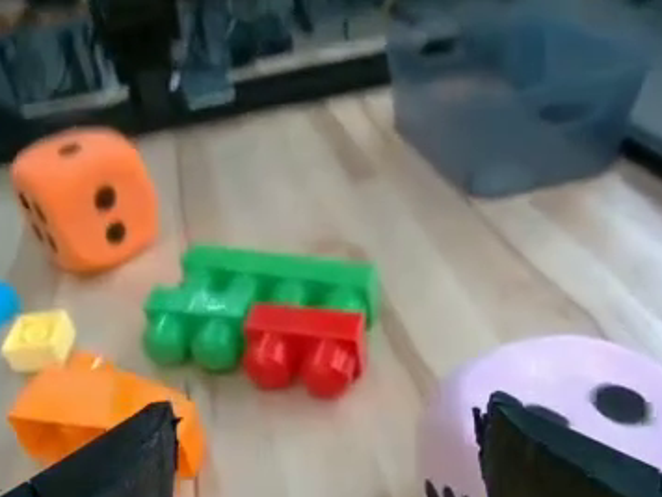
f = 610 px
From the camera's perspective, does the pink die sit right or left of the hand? right
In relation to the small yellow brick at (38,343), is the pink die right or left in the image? right
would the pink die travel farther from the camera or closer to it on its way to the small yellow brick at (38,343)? farther
